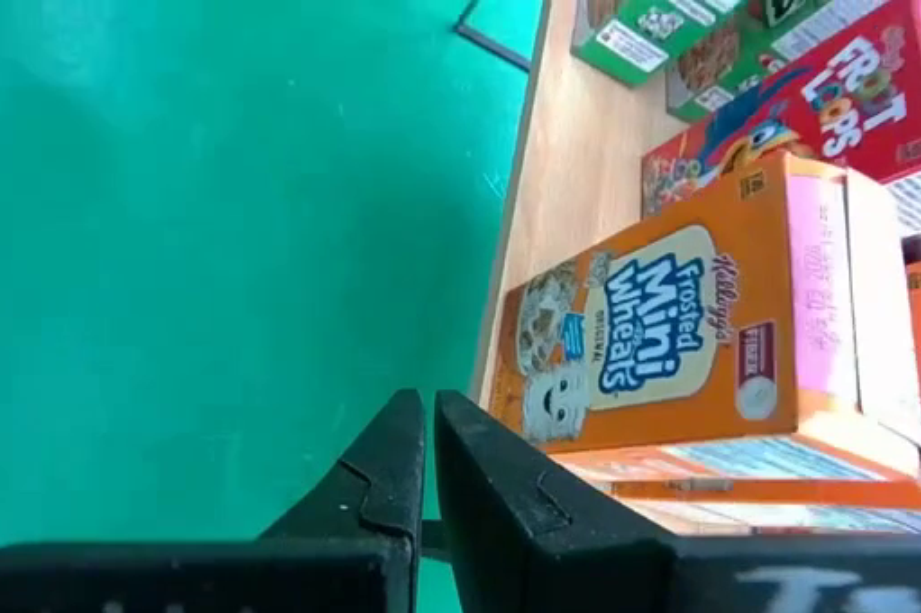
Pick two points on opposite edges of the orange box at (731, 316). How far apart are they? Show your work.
Physical size ~ 12.9 cm
Edge pixels: (502, 314), (908, 318)
Apparent size = sqrt((908 - 502)**2 + (318 - 314)**2) = 406 px
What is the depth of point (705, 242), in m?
0.157
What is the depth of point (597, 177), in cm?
28.9
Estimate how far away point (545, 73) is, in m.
0.295
